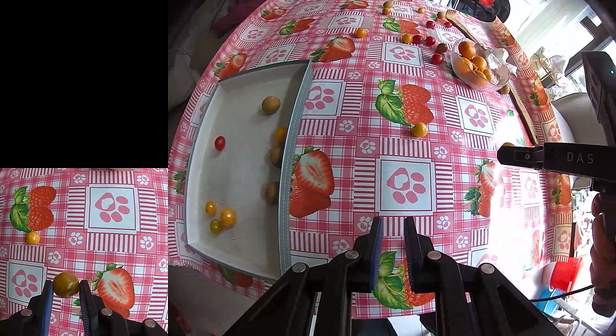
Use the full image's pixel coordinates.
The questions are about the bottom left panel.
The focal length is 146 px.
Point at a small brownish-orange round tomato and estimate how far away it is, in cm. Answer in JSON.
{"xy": [66, 285], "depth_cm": 11.0}
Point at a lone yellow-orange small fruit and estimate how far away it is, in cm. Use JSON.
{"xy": [33, 237], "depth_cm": 20.6}
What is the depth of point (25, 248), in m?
0.225
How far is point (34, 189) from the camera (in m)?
0.228
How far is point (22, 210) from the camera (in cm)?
23.1
